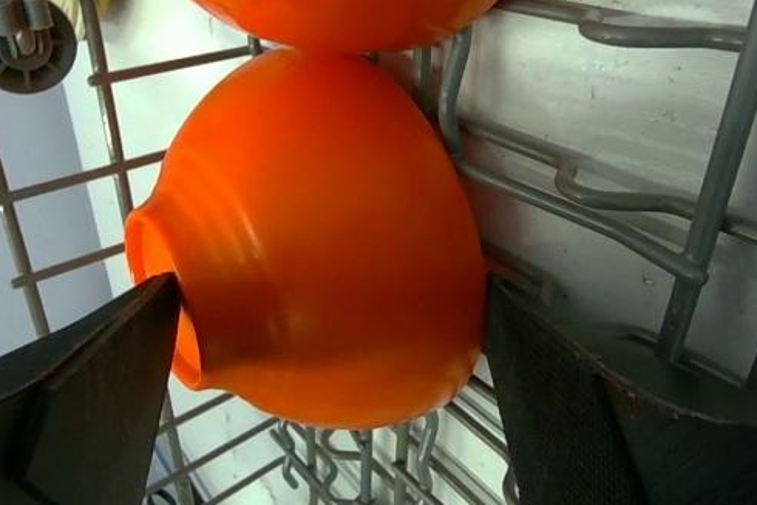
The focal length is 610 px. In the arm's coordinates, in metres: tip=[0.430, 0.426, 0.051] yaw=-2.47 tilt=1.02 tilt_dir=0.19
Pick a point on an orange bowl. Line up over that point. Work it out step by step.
Orange bowl: at (308, 210)
Going straight down, the gripper lands at: (326, 266)
Gap right in the image ≈ 0.011 m (measured in the arm's xy plane; from this camera angle, the point appears left of the landing spot)
Gap up in the image ≈ 0.025 m
Image right, in the arm's axes = (cos(yaw), sin(yaw)) = (cos(-2.47), sin(-2.47)) = (-0.783, -0.622)
Image up, in the arm's axes = (-sin(yaw), cos(yaw)) = (0.622, -0.783)
Move = gap right × image right + gap up × image up = 0.011 × (-0.783, -0.622) + 0.025 × (0.622, -0.783) = (0.007, -0.026) m
Target = tip + move = (0.430, 0.426) + (0.007, -0.026) = (0.437, 0.400) m
Distance to move = √(0.007² + (-0.026)²) = 0.027 m
Lined up to begin with (within 0.02 m)? 0.027 ≥ 0.02, so no
